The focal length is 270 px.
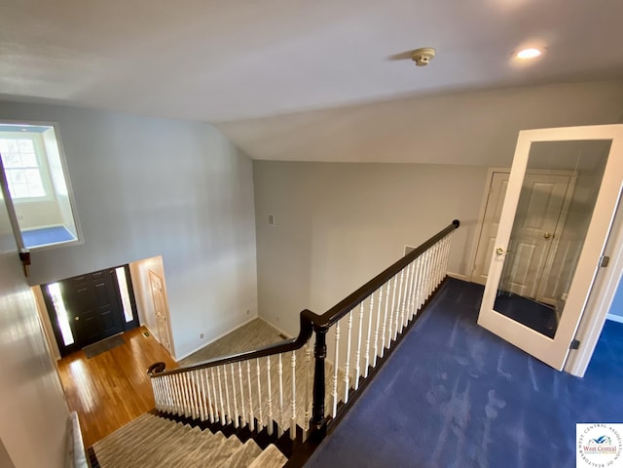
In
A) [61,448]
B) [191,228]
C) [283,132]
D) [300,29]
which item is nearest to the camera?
[300,29]

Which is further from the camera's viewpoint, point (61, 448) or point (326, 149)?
point (326, 149)

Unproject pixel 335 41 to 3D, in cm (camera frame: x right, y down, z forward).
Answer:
(14, -109, 152)

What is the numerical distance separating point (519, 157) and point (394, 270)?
154 cm

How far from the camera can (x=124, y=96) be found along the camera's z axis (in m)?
2.94

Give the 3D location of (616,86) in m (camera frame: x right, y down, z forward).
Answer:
(2.30, -1.11, 2.02)

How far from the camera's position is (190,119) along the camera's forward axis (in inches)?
185

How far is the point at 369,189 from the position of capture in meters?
4.64

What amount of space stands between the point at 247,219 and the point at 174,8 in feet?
18.3

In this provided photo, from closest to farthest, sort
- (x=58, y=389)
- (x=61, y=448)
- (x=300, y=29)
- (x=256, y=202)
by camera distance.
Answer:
(x=300, y=29) < (x=61, y=448) < (x=58, y=389) < (x=256, y=202)

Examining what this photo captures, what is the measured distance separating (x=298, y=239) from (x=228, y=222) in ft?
5.60

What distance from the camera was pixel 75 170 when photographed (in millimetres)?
3973

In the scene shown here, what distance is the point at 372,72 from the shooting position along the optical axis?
2.00 m

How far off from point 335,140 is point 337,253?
217cm

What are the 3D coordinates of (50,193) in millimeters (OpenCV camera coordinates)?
(-5111, -790, 5250)

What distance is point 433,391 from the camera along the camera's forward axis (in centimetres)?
201

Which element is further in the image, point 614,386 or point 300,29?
point 614,386

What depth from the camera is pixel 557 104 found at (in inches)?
90.9

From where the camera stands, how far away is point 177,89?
258 centimetres

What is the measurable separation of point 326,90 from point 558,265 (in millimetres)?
2726

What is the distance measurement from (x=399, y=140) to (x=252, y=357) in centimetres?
317

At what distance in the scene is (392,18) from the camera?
129cm

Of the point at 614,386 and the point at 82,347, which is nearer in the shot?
the point at 614,386
